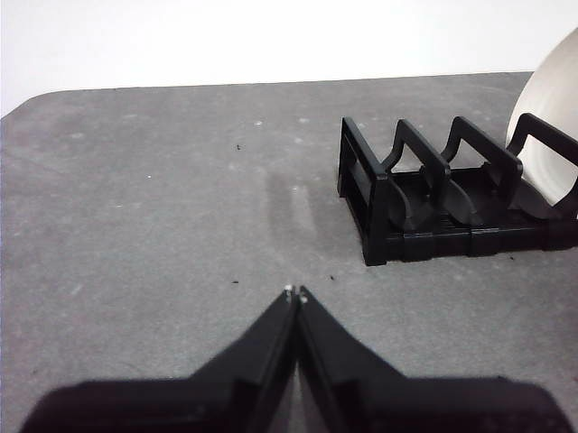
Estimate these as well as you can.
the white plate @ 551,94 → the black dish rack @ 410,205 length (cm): 19.8
